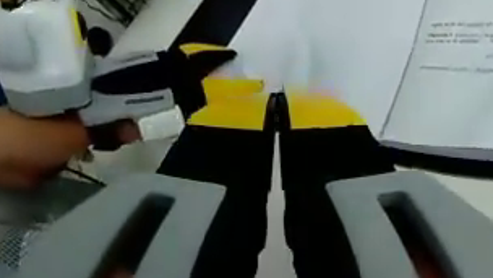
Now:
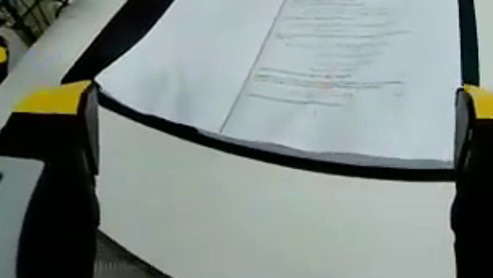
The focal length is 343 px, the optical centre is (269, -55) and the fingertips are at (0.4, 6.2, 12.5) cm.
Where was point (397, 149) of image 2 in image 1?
out of view
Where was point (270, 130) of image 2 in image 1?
[467, 125]
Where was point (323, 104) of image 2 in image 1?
out of view
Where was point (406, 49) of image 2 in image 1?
out of view
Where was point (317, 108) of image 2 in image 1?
out of view
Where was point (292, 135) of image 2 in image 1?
out of view
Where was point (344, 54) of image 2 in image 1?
out of view
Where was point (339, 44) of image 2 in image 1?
out of view
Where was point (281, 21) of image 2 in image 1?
out of view
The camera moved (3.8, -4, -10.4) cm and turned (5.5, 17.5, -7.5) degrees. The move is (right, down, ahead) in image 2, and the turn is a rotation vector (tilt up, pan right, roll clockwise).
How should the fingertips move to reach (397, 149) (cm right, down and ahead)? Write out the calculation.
In image 1: out of view, so can't triangulate
Estimated depth ≈ 18.7 cm
Right of the camera ≈ 8.5 cm
Down from the camera ≈ 13.5 cm
From the fingertips = (right, down, depth) - fingertips = (8.5, 13.5, 18.7) - (0.4, 6.2, 12.5) = (8.1, 7.3, 6.2) cm
Is that point where the fingertips would close? no
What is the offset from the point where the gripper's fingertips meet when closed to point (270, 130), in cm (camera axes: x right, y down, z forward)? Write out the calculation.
In image 1: (467, 125)
Lens distortion: too large to triangulate
Estimated depth ≈ 23.8 cm
Right of the camera ≈ 0.1 cm
Down from the camera ≈ 14.3 cm
From the fingertips = (right, down, depth) - fingertips = (0.1, 14.3, 23.8) - (0.4, 6.2, 12.5) = (-0.3, 8.1, 11.3) cm
Is that point where the fingertips would close? no
